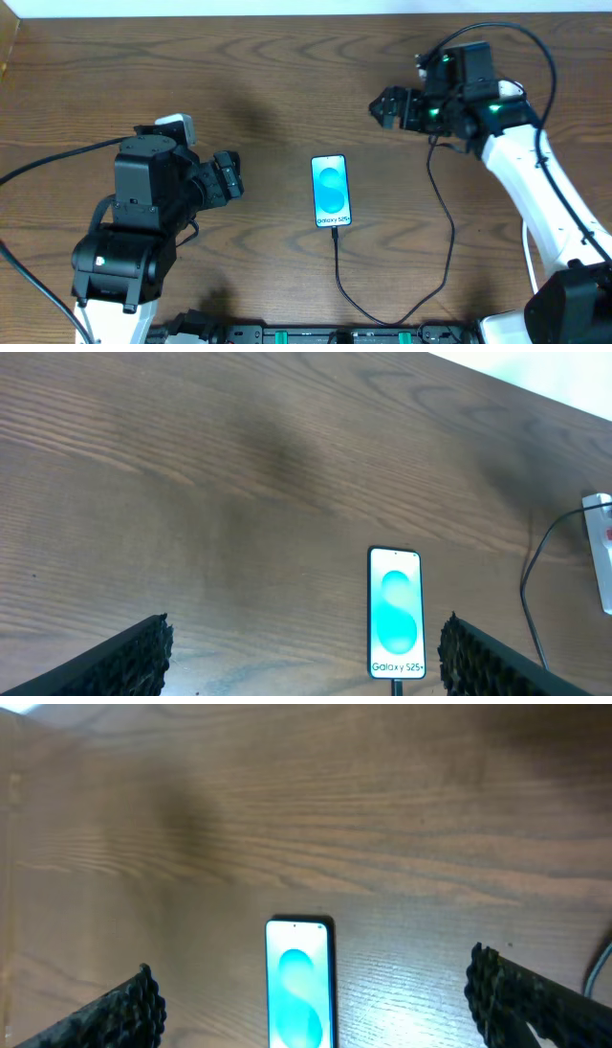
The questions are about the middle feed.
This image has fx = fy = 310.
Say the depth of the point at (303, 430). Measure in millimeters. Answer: Approximately 434 millimeters.
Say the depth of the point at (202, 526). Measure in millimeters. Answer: Approximately 359 millimeters.
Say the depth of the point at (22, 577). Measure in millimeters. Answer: Approximately 298 millimeters.
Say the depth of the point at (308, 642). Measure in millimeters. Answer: Approximately 357 millimeters.
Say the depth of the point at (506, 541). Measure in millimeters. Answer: Approximately 483 millimeters.
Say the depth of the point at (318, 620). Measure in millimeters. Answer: Approximately 367 millimeters.
